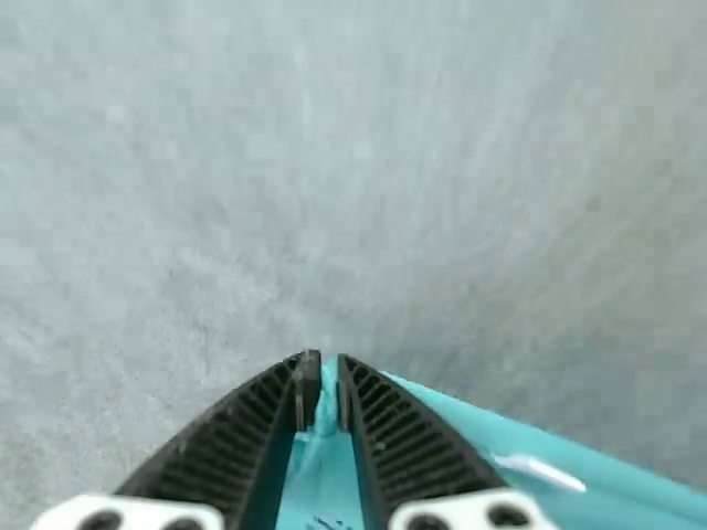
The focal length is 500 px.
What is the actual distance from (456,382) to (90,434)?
18.5cm

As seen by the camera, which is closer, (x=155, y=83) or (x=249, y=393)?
(x=249, y=393)

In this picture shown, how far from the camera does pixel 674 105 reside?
0.24 meters

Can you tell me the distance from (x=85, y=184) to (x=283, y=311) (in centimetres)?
11.4

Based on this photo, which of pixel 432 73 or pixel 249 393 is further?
pixel 432 73

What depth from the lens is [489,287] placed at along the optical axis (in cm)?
24.9

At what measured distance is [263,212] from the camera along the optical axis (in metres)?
0.25

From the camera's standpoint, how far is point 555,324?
250mm

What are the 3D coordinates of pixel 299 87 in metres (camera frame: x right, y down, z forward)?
(-0.020, -0.083, 0.242)

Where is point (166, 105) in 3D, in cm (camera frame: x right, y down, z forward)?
(-8.5, -7.5, 24.3)

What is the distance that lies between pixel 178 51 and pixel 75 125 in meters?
0.06

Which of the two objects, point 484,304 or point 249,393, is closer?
point 249,393

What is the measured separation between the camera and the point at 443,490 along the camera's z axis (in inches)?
3.19

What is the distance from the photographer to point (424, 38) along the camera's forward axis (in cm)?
23.9

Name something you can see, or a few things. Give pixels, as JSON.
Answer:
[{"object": "teal shirt", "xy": [497, 432]}]

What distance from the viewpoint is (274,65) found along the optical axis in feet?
0.79

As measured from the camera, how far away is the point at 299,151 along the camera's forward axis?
24.4 cm

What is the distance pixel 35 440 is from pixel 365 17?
0.26 meters
